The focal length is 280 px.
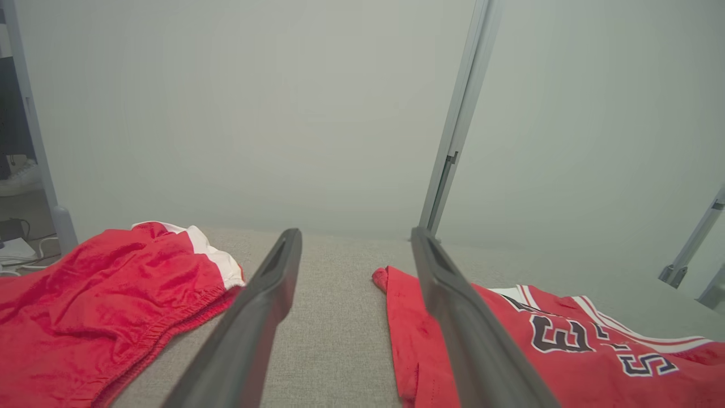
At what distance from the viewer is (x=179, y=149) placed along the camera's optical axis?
66.7 centimetres

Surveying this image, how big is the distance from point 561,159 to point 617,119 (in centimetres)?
18.3

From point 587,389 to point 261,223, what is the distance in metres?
0.725

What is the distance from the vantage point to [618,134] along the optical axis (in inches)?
30.47

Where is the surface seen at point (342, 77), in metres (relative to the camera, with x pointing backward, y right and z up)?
(-0.646, -0.046, 0.324)

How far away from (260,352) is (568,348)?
324 mm

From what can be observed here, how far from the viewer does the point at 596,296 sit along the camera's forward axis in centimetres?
42.3

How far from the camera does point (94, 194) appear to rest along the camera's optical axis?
68.5cm

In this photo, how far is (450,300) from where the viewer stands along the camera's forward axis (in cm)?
7.3

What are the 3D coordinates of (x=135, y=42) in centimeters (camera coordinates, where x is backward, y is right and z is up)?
(-56.9, -48.5, 37.3)

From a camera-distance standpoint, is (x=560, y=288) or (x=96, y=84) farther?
(x=96, y=84)

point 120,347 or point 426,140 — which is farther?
point 426,140

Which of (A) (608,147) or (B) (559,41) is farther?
(A) (608,147)

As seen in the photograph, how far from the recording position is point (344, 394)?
8.86 inches

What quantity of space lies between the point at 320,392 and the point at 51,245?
915 millimetres

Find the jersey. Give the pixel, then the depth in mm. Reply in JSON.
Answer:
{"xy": [559, 371], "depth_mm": 242}

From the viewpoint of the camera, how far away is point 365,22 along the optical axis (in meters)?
0.606

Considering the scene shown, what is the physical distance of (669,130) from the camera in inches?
30.72
